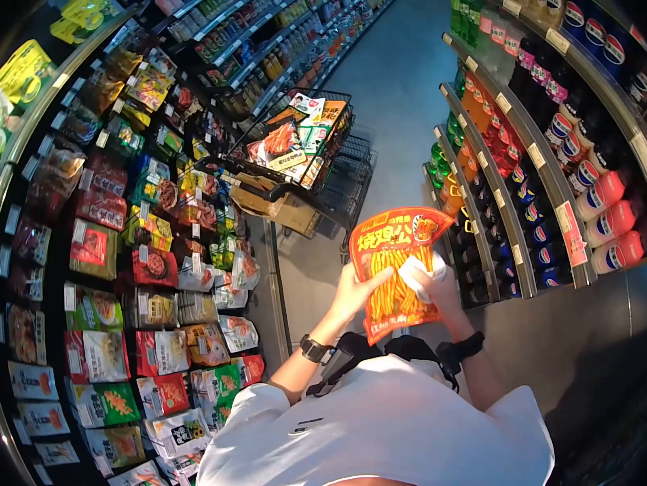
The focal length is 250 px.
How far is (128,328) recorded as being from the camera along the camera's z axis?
0.779 meters

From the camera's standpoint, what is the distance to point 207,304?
1160 millimetres

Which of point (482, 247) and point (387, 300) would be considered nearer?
point (387, 300)

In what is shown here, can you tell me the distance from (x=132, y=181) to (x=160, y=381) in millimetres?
909

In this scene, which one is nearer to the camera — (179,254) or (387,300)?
(387,300)

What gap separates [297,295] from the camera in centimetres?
173.4

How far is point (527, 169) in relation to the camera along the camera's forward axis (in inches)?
20.89

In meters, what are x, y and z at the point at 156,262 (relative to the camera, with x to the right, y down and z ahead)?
(-0.701, 0.079, 0.870)

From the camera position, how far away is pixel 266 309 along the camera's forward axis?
152.9cm

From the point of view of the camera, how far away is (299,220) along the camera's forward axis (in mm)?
1058

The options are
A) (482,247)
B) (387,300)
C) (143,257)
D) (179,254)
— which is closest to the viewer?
(387,300)

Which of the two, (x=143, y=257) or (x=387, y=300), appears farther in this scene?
(x=143, y=257)

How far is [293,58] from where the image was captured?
1678mm

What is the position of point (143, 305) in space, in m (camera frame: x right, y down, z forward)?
(-0.641, 0.216, 0.696)

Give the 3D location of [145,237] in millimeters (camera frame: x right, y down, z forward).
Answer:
(-792, -28, 903)

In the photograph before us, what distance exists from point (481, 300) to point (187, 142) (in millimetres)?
1995

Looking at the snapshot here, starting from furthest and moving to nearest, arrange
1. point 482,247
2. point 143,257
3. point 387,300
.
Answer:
1. point 482,247
2. point 143,257
3. point 387,300

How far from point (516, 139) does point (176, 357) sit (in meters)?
1.442

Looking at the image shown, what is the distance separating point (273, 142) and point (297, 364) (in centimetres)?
88.7

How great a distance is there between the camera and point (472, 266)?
3.575ft

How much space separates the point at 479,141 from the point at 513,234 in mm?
375

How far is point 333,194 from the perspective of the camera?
1414 millimetres

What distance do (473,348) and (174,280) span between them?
109.9cm
